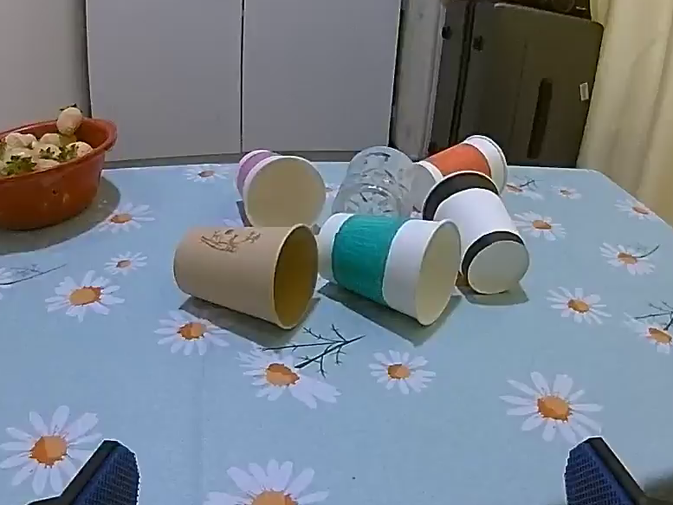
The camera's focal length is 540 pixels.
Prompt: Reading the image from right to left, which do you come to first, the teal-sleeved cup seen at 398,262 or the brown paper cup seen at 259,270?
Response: The teal-sleeved cup.

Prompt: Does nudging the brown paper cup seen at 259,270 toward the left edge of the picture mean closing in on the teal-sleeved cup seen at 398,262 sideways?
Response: No.

